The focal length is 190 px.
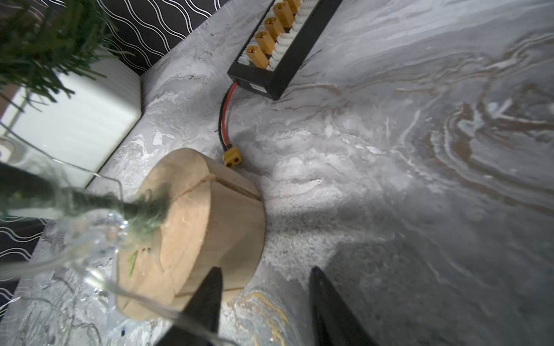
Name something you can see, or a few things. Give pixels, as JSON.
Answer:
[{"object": "trunk", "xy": [86, 199]}]

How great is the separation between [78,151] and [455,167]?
1.727 feet

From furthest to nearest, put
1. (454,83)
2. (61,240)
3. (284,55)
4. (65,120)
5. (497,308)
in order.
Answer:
1. (61,240)
2. (65,120)
3. (284,55)
4. (454,83)
5. (497,308)

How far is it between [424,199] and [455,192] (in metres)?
0.011

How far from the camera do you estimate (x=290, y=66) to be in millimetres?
166

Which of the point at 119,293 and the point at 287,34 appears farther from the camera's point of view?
the point at 287,34

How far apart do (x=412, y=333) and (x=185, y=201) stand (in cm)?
11.6

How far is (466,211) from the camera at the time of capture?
81 millimetres

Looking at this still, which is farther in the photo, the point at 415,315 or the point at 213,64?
the point at 213,64

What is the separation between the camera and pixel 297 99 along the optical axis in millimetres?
158

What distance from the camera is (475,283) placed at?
0.240 feet

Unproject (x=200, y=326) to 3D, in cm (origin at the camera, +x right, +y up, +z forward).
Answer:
(-2.4, -5.2, 6.9)

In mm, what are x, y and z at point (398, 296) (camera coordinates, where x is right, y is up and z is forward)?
(56, -51, 84)

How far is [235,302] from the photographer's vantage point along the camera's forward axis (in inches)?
4.93

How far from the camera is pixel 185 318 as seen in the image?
0.212 ft

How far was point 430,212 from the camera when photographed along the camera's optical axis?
8.7 cm

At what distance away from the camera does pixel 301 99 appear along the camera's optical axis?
155 millimetres

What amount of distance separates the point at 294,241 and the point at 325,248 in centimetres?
1.9
